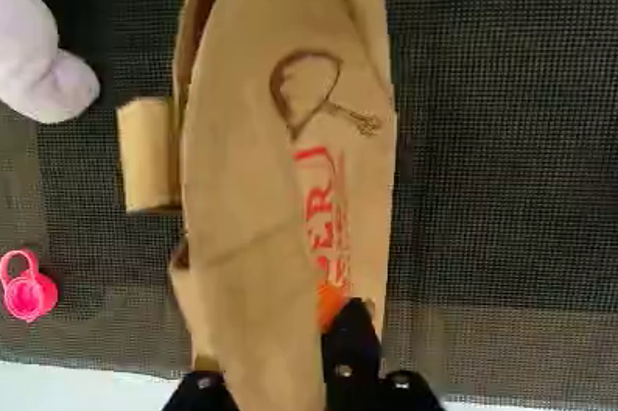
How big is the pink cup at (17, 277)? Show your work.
Real span ≈ 8.2 cm
Opposite edges: (2, 257), (43, 313)
Span in pixels = √((43 − 2)² + (313 − 257)²) = 69 px
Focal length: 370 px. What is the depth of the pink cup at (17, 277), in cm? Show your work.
Depth = focal length × real span ÷ span in pixels = 370 × 8.2 ÷ 69 = 44.0 cm
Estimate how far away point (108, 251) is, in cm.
43.8
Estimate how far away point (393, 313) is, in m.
0.41
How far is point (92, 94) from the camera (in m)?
0.38
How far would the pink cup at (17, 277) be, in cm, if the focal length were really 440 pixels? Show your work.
Depth = focal length × real span ÷ span in pixels = 440 × 8.2 ÷ 69 = 52.3 cm
